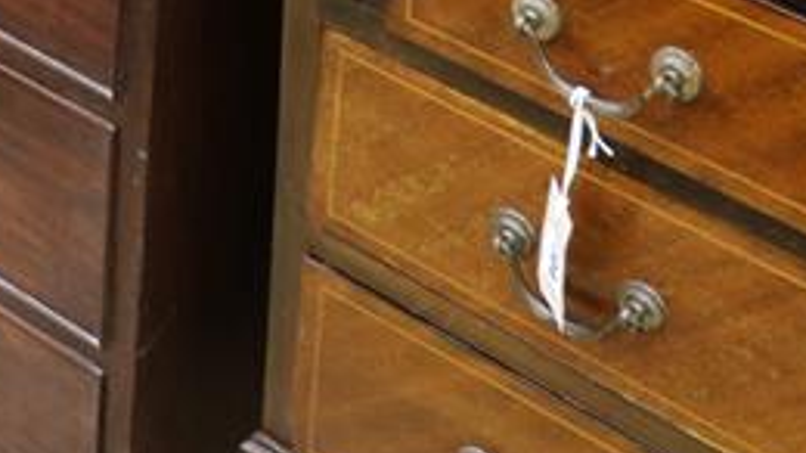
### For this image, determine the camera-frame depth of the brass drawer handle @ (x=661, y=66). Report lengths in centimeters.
162.1 centimeters.

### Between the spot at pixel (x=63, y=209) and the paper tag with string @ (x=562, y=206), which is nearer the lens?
The paper tag with string @ (x=562, y=206).

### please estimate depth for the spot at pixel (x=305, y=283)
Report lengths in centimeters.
186.4 centimeters.

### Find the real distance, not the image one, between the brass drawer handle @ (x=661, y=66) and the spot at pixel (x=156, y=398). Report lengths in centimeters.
51.3 centimeters.

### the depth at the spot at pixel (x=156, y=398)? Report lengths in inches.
79.6 inches.

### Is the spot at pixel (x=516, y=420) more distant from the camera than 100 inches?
No.

